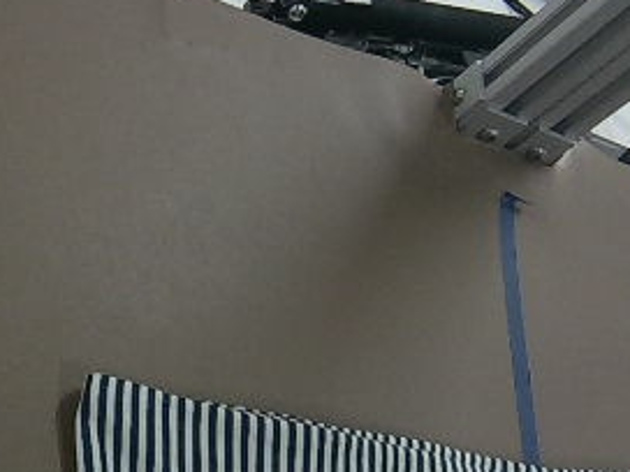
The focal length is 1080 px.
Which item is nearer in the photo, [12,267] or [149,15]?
[12,267]

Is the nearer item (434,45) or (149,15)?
(149,15)

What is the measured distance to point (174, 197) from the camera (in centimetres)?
46.4

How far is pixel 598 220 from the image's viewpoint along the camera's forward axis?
2.022ft

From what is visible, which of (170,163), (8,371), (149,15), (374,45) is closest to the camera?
(8,371)

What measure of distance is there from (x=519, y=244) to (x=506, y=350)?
0.067 meters

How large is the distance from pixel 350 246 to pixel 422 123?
3.96 inches

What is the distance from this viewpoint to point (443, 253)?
21.18 inches

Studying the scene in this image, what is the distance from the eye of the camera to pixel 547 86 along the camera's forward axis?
0.556 meters

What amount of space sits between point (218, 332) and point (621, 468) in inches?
8.62

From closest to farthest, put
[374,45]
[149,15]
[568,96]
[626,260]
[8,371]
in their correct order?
[8,371]
[149,15]
[568,96]
[626,260]
[374,45]

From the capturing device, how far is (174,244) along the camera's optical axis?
1.482ft

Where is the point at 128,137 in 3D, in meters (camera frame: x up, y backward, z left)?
(0.043, -0.465, 0.081)

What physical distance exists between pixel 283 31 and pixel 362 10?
0.420 feet

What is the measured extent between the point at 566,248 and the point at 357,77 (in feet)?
0.469

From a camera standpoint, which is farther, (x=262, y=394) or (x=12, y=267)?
(x=262, y=394)

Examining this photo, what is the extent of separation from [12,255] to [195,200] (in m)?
0.093

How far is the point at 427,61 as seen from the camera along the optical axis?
704mm

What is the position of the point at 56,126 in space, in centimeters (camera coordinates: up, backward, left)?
(4.7, -44.8, 10.8)

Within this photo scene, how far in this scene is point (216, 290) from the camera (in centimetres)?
45.2

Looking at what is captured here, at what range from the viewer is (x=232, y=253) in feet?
1.531

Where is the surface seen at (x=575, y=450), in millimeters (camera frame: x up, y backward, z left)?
(-101, -522, -122)

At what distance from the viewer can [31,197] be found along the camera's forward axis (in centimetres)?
42.4
